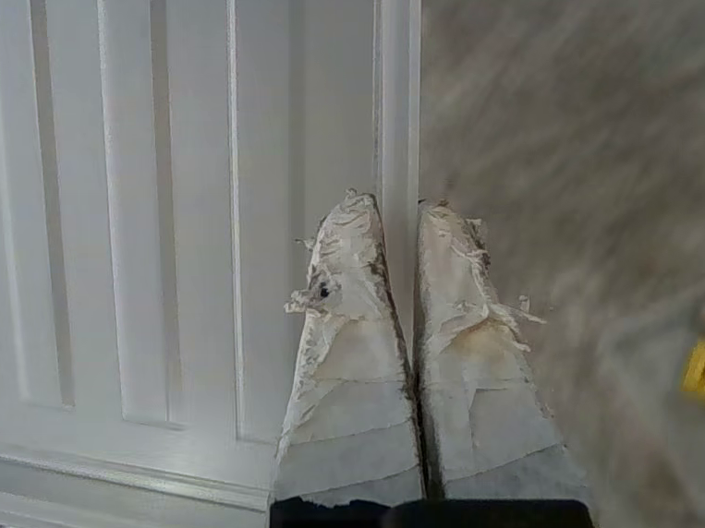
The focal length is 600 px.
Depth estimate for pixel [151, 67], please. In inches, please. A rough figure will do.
Approx. 8 inches.
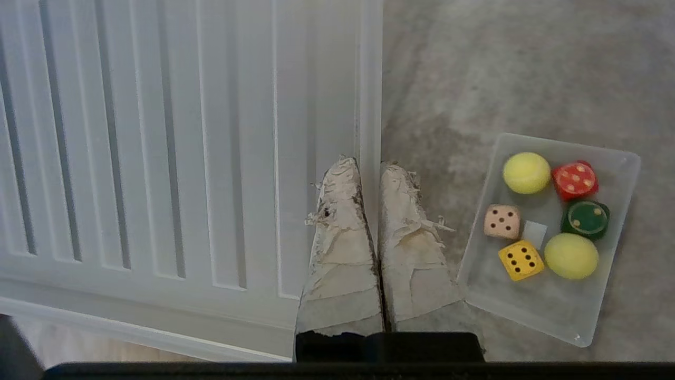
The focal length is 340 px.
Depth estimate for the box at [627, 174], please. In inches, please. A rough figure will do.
Approx. 20 inches.
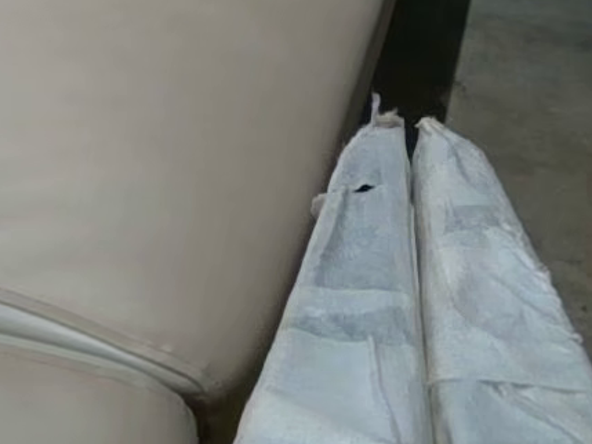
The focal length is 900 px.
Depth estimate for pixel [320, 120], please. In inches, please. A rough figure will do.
Approx. 23 inches.
